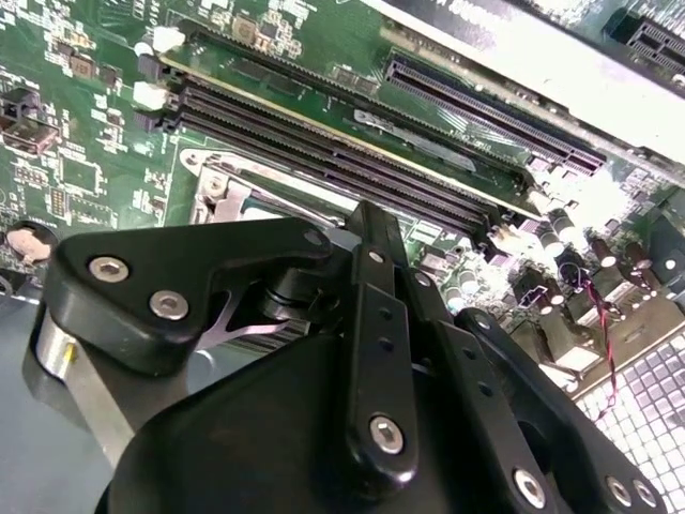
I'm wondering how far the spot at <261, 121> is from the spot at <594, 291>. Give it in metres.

0.161

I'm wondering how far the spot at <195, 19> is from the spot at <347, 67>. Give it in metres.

0.054

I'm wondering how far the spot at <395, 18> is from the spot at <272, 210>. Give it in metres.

0.116

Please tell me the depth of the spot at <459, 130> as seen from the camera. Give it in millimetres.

163

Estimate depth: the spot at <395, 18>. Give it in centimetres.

7.9

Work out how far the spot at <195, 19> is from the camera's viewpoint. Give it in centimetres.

14.3

